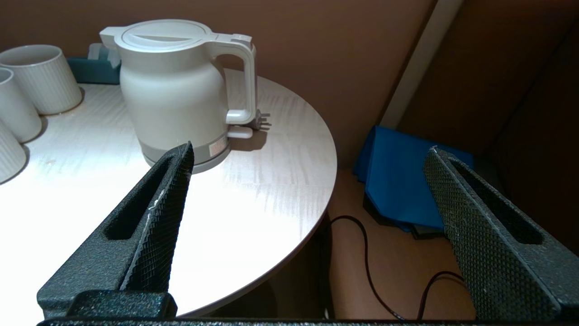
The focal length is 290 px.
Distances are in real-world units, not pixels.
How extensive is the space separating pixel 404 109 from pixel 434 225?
317mm

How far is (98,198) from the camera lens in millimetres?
369

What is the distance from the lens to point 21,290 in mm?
285

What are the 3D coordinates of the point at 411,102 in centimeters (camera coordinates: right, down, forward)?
(32.2, -16.8, 77.5)

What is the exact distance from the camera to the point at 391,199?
696mm

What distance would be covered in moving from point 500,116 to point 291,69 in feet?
1.69

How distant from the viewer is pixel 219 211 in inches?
13.69

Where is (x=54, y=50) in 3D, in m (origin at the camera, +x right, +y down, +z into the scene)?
(-0.425, -0.208, 0.523)

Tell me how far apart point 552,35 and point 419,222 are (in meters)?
0.45

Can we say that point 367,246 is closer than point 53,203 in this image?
No

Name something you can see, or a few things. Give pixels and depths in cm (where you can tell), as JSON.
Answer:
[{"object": "black cable", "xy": [366, 246]}, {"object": "white kettle", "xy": [176, 88], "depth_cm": 32.9}]

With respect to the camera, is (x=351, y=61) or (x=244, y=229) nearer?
(x=244, y=229)

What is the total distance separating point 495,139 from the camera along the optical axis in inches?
29.04

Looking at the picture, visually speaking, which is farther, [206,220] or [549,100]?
[549,100]

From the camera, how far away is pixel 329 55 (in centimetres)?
69.0

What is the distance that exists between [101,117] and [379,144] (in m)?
0.59

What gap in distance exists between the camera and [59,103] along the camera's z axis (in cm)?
50.7

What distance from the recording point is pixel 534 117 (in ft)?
2.04
